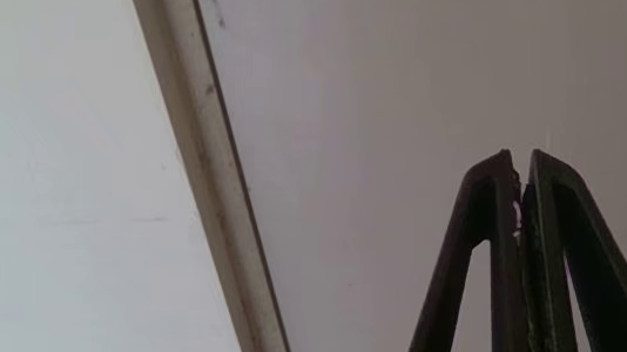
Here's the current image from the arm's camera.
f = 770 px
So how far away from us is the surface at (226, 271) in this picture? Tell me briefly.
Its depth is about 0.748 m.
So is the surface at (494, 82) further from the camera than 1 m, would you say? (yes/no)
No
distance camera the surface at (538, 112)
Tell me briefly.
Roughly 0.615 m from the viewpoint.
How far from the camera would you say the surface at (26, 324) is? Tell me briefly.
Roughly 0.811 m from the viewpoint.
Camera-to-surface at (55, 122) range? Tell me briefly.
Somewhere near 0.675 m.
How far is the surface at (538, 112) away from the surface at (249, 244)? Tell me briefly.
About 0.302 m, straight-line.
